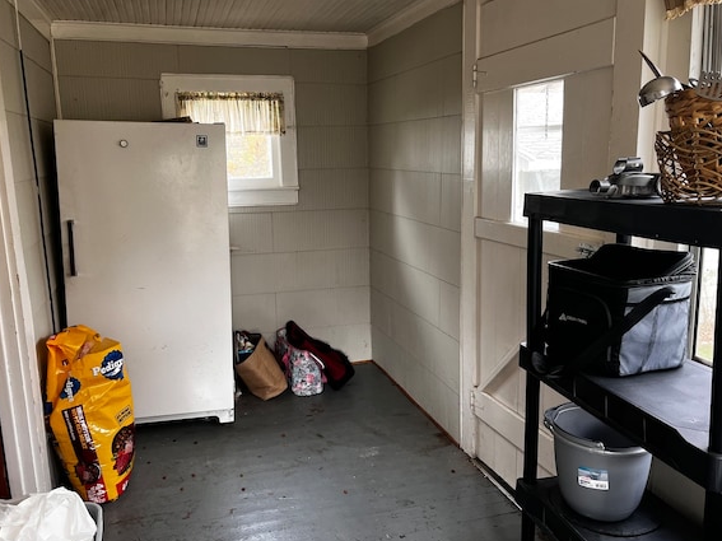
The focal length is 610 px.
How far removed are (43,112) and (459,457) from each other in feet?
9.04

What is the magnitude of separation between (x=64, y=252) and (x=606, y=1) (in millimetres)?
2628

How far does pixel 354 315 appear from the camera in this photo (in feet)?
14.4

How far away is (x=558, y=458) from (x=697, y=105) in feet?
3.39

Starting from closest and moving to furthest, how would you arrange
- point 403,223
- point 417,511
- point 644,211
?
point 644,211
point 417,511
point 403,223

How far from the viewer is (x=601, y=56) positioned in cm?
200

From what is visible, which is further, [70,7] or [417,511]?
[70,7]

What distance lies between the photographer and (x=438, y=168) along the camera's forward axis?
3.18 metres

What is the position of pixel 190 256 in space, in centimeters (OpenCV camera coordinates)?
(-90, -7, 325)

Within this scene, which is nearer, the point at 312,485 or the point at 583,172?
the point at 583,172

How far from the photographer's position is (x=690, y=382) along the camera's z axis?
1492mm

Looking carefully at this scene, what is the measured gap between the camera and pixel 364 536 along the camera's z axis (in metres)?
2.47

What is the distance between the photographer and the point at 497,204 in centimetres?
269

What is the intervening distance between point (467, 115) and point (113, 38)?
2.20 m

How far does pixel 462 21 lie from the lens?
9.23 feet

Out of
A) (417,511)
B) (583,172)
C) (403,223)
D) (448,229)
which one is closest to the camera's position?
(583,172)

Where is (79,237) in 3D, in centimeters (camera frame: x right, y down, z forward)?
(-141, -17, 306)

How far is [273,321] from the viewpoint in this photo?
4.22 m

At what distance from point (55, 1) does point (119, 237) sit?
1.21 meters

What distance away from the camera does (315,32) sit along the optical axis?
392 cm

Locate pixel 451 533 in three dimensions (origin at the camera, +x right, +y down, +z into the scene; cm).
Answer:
(36, 105, 247)

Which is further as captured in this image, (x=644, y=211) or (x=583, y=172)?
(x=583, y=172)

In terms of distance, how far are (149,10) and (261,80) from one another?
81cm
